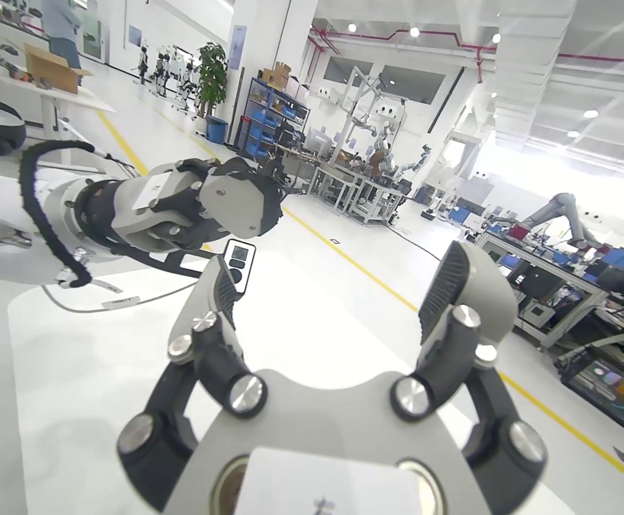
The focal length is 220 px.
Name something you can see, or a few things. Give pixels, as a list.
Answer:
- black cable (34, 206)

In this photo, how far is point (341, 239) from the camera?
10.309 ft

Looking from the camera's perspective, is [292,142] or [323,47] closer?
[292,142]

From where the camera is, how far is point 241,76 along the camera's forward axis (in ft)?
14.754

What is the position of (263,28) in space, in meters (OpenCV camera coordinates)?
(-1.335, -4.208, 4.309)

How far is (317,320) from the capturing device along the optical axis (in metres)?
0.613

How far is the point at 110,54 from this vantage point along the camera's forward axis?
5.271 metres

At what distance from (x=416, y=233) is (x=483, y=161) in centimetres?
315.2

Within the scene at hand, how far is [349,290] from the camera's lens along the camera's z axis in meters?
2.102

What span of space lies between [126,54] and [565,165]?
36.225 feet

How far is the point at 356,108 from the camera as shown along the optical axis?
442.6 cm

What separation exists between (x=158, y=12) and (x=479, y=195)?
946.1 centimetres

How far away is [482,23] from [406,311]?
5067 mm

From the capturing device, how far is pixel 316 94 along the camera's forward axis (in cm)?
604.1

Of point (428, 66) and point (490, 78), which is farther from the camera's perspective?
point (428, 66)

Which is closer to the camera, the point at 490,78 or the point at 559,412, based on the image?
the point at 559,412

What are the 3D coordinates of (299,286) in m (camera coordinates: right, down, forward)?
(-0.104, 0.150, 0.716)

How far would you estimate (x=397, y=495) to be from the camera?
4.2cm
